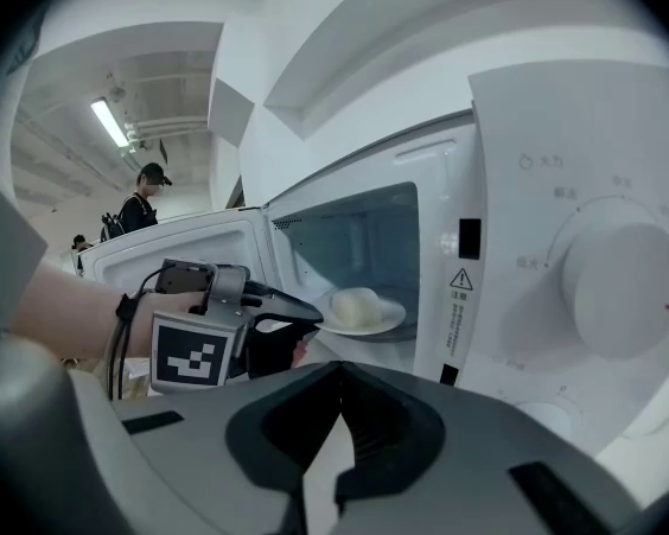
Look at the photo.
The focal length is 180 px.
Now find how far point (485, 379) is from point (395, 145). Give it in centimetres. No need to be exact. 15
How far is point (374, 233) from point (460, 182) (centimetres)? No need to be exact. 38
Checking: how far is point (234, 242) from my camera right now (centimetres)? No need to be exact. 30
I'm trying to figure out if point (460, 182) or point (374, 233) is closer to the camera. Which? point (460, 182)
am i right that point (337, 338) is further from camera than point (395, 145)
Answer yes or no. Yes
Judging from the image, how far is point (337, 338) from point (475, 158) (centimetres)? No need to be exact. 25
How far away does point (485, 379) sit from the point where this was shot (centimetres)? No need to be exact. 6
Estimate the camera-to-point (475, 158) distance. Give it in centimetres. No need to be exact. 7
